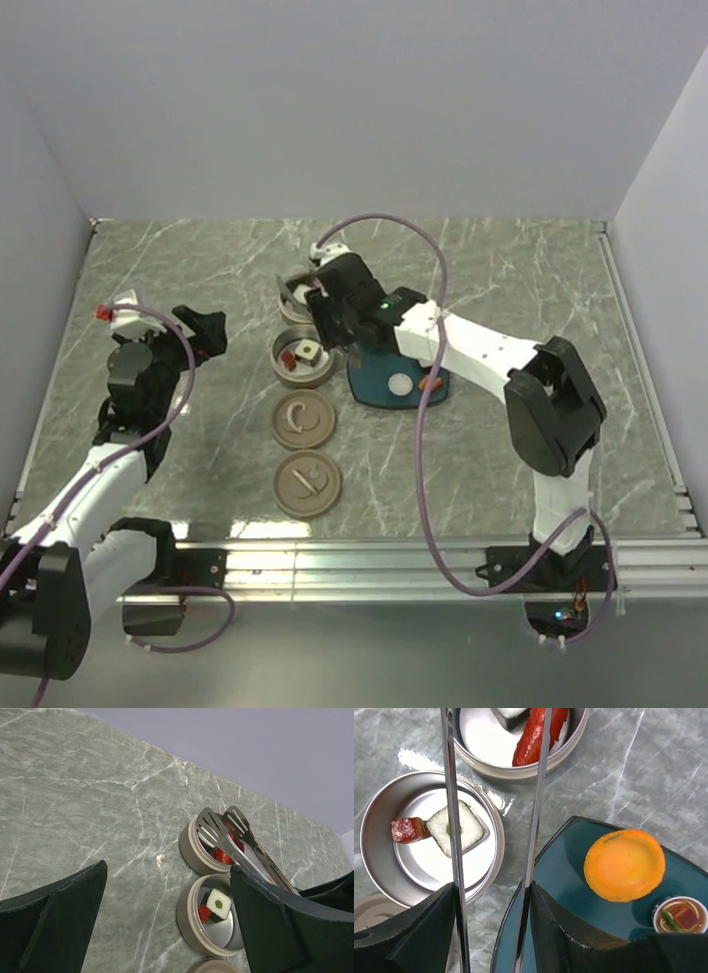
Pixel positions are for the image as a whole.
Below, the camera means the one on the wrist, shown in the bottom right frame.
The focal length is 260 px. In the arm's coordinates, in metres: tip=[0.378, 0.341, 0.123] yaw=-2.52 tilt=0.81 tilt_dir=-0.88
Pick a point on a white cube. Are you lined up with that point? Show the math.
White cube: pixel (472, 829)
Spot straight below the gripper: (504, 868)
Offset right in the picture ≈ -0.025 m
Offset up in the picture ≈ 0.037 m
Picture right, in the arm's axes = (cos(yaw), sin(yaw)) = (cos(-2.52), sin(-2.52)) = (-0.813, -0.582)
Picture up, in the arm's axes = (-sin(yaw), cos(yaw)) = (0.582, -0.813)
Move = offset right · picture right + offset up · picture up = -0.025 · (-0.813, -0.582) + 0.037 · (0.582, -0.813) = (0.042, -0.016) m
Goal = tip + move = (0.378, 0.341) + (0.042, -0.016) = (0.420, 0.325) m
Distance to move = √(0.042² + (-0.016)²) = 0.045 m
Lined up (within 0.02 m)? 0.045 ≥ 0.02, so no
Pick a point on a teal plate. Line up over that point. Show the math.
Teal plate: pixel (562, 877)
Spot straight below the gripper: (504, 868)
Offset right in the picture ≈ 0.053 m
Offset up in the picture ≈ -0.006 m
Picture right, in the arm's axes = (cos(yaw), sin(yaw)) = (cos(-2.52), sin(-2.52)) = (-0.813, -0.582)
Picture up, in the arm's axes = (-sin(yaw), cos(yaw)) = (0.582, -0.813)
Move = offset right · picture right + offset up · picture up = 0.053 · (-0.813, -0.582) + (-0.006) · (0.582, -0.813) = (-0.047, -0.026) m
Goal = tip + move = (0.378, 0.341) + (-0.047, -0.026) = (0.331, 0.315) m
Distance to move = √((-0.047)² + (-0.026)²) = 0.054 m
Lined up before the move (within 0.02 m)? 0.054 ≥ 0.02, so no
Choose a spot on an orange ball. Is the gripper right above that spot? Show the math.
Orange ball: pixel (624, 864)
Spot straight below the gripper: (504, 868)
Offset right in the picture ≈ 0.100 m
Offset up in the picture ≈ 0.009 m
Picture right, in the arm's axes = (cos(yaw), sin(yaw)) = (cos(-2.52), sin(-2.52)) = (-0.813, -0.582)
Picture up, in the arm's axes = (-sin(yaw), cos(yaw)) = (0.582, -0.813)
Move = offset right · picture right + offset up · picture up = 0.100 · (-0.813, -0.582) + 0.009 · (0.582, -0.813) = (-0.076, -0.066) m
Goal = tip + move = (0.378, 0.341) + (-0.076, -0.066) = (0.302, 0.275) m
Distance to move = √((-0.076)² + (-0.066)²) = 0.101 m
Lined up (within 0.02 m)? 0.101 ≥ 0.02, so no
